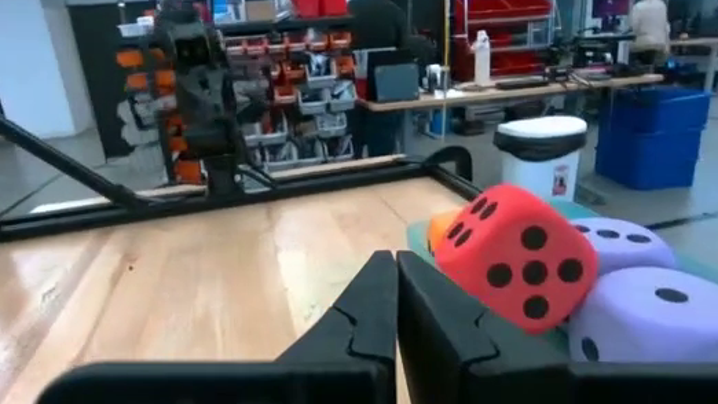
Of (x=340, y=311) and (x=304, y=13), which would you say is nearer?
(x=340, y=311)

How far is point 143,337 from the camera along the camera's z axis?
0.412 metres

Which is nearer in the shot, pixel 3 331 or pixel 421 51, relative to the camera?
pixel 3 331

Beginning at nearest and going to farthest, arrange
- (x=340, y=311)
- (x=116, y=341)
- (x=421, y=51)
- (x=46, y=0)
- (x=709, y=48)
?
1. (x=340, y=311)
2. (x=116, y=341)
3. (x=421, y=51)
4. (x=46, y=0)
5. (x=709, y=48)

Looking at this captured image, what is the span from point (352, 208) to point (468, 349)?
63.3cm

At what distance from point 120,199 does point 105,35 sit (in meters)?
3.324

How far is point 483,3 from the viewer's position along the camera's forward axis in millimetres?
3939

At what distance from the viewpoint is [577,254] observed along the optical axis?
0.947 ft

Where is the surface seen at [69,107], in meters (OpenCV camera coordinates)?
(-2.943, -0.957, 4.406)

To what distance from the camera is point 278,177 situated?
32.07 inches

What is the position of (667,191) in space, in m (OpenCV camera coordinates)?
(1.944, -0.066, 2.829)

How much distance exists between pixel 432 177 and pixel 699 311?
1.839ft

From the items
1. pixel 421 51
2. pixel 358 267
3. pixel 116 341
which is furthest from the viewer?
pixel 421 51

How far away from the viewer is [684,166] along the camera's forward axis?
2866 millimetres

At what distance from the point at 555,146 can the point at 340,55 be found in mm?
1121

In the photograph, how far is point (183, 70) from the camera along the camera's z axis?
556 mm

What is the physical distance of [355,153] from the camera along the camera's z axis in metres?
2.458

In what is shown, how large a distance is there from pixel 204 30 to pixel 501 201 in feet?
1.430

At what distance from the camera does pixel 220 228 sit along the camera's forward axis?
2.136ft

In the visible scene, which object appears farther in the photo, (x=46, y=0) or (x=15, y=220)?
(x=46, y=0)

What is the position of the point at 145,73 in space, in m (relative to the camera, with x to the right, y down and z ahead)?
(-1.136, -0.683, 2.314)

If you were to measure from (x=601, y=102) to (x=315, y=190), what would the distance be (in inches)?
115.00

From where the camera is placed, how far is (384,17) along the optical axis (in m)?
2.287
